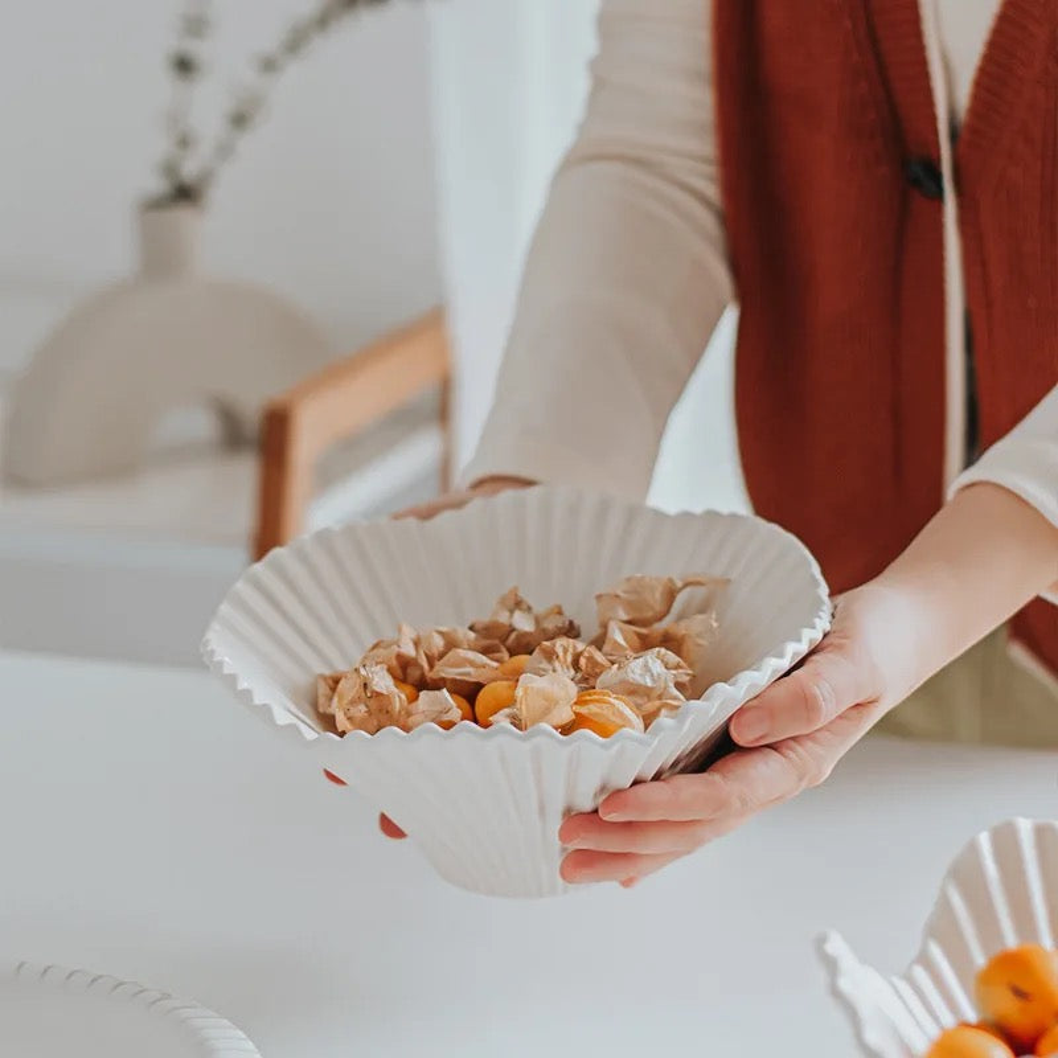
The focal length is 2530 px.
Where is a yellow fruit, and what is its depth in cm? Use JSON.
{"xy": [605, 713], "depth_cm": 105.0}
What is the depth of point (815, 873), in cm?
121.6
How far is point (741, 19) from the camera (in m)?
1.459
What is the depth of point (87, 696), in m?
1.417
